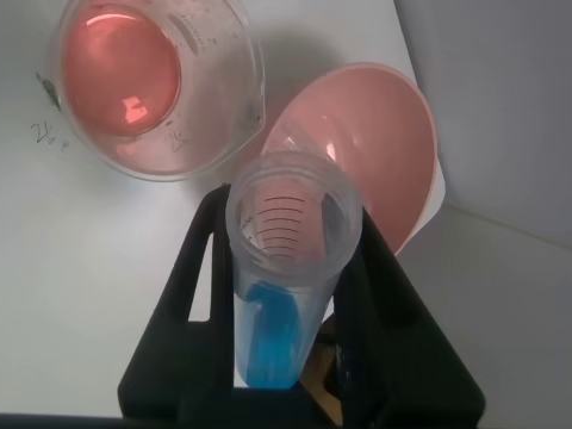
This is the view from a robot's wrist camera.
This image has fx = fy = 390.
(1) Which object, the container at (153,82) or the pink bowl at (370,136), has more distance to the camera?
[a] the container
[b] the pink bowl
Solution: b
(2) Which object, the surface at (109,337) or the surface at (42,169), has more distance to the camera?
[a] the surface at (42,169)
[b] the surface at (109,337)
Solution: b
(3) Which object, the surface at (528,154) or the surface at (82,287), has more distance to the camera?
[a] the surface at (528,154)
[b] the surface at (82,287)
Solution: a
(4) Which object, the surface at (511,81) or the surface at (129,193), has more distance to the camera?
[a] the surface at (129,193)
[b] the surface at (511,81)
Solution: b
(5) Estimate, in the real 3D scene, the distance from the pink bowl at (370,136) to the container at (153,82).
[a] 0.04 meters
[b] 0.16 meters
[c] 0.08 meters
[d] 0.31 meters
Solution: b
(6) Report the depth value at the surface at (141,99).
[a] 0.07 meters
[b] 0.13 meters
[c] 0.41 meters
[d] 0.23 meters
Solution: d
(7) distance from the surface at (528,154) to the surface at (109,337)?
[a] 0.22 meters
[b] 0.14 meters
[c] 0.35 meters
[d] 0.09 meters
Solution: c
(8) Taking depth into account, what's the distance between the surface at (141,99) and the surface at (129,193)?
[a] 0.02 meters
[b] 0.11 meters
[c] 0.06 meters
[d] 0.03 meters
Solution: c
